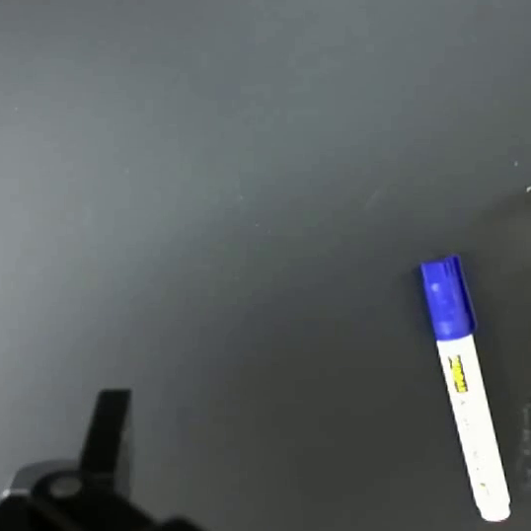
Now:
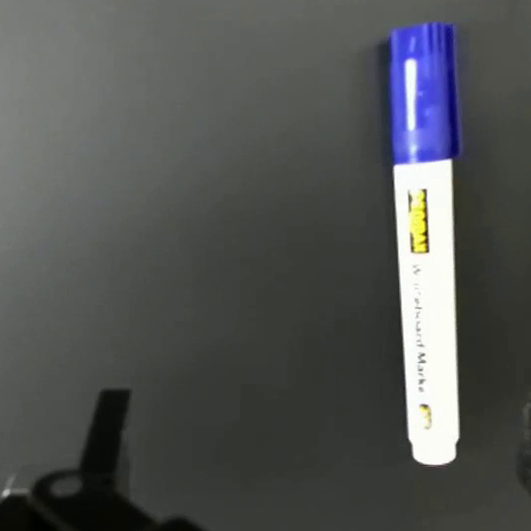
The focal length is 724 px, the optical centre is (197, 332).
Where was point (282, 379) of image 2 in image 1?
[386, 479]
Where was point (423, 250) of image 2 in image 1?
[464, 390]
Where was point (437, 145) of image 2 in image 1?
[462, 328]
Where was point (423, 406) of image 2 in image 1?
[482, 484]
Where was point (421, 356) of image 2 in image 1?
[475, 454]
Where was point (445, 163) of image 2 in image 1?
[469, 337]
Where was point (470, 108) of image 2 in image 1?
[477, 297]
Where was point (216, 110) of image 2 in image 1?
[320, 322]
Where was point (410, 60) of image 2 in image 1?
[436, 283]
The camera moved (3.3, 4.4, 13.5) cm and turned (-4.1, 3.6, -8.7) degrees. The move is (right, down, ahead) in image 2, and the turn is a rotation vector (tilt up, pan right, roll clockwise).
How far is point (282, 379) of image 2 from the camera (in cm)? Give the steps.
Same point in image 1: (386, 479)
Lens distortion: small
Corrected for the turn = (386, 479) rotated by (4.1, -3.6, 8.7) degrees = (316, 447)
Parallax in y = 447 − 379 = 68 px
Pixels from centre = 447 − 332 = 115 px
Depth = (focal length × move down − pixels from centre × move ahead) / parallax = (724 × 4.4 − 115 × 13.5) / 68 = (3185.6 − 1552.5) / 68 = 1633.1 / 68 = 24.0 cm
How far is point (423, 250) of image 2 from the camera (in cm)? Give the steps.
Same point in image 1: (464, 390)
Lens distortion: small
Corrected for the turn = (464, 390) rotated by (4.1, -3.6, 8.7) degrees = (405, 373)
Parallax in y = 373 − 250 = 123 px
Pixels from centre = 373 − 332 = 41 px
Depth = (focal length × move down − pixels from centre × move ahead) / parallax = (724 × 4.4 − 41 × 13.5) / 123 = (3185.6 − 553.5) / 123 = 2632.1 / 123 = 21.4 cm
